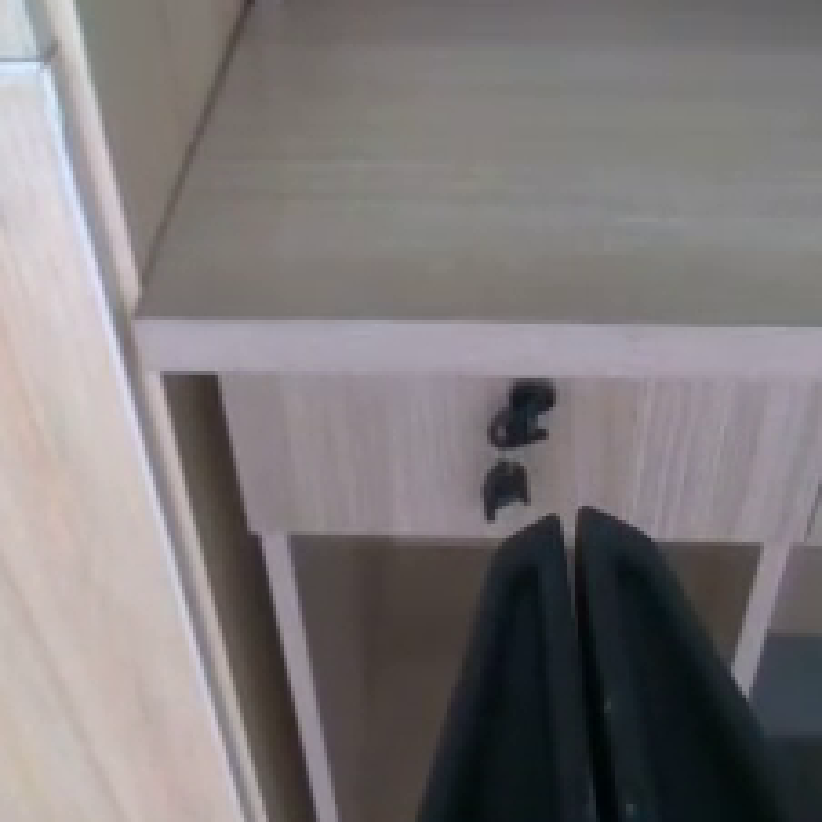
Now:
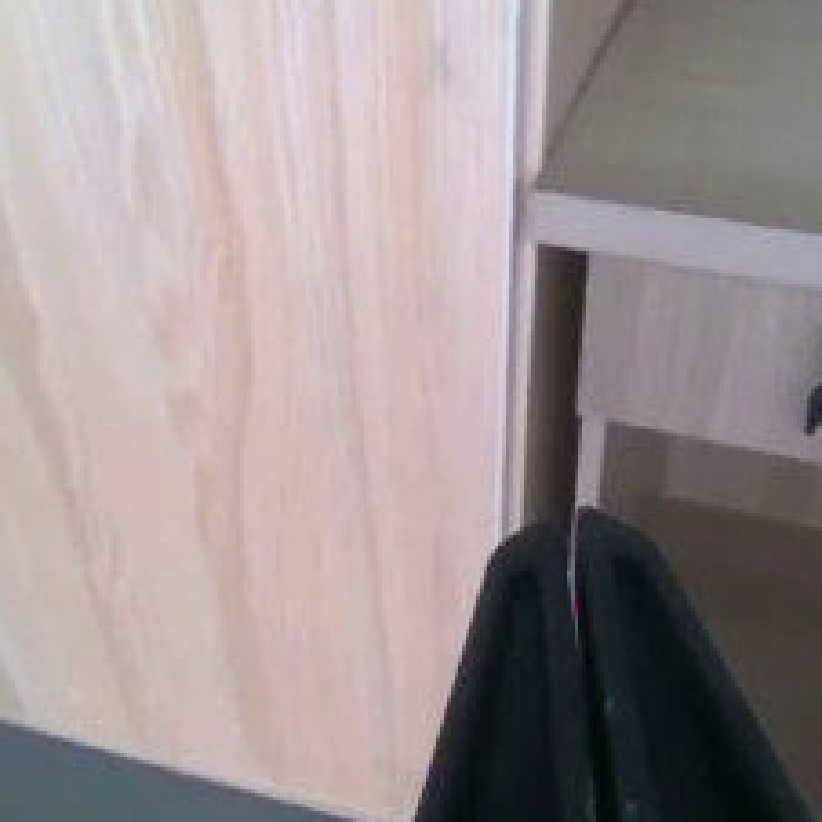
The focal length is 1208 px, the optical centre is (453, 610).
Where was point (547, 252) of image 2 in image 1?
[172, 380]
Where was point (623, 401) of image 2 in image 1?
[297, 513]
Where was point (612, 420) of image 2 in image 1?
[292, 532]
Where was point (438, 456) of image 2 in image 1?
[112, 601]
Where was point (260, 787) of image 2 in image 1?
out of view
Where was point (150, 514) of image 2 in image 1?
out of view
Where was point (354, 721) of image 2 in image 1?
out of view
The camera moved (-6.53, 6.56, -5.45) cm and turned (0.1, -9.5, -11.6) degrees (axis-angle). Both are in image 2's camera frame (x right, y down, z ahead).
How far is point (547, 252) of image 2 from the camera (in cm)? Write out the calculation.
In image 1: (172, 380)
Lens distortion: small
With the camera's turn undone = (172, 380) rotated by (-0.1, 9.5, 11.6) degrees = (426, 356)
Disparity in x = 426 - 547 = -121 px
Pixels from centre = 426 - 453 = -27 px
Depth = (focal length * move right - pixels from centre * move ahead) / disparity = (1208 * (-6.53) - (-27) * (-5.45)) / (-121) = (-7888.24 - 147.15) / (-121) = -8035.39 / (-121) = 66.4 cm
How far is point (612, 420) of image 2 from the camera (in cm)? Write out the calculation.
In image 1: (292, 532)
Lens distortion: small
With the camera's turn undone = (292, 532) rotated by (-0.1, 9.5, 11.6) degrees = (510, 524)
Disparity in y = 524 - 420 = 104 px
Pixels from centre = 524 - 610 = -86 px
Depth = (focal length * move down - pixels from centre * move ahead) / disparity = (1208 * 6.56 - (-86) * (-5.45)) / 104 = (7924.48 - 468.7) / 104 = 7455.78 / 104 = 71.7 cm
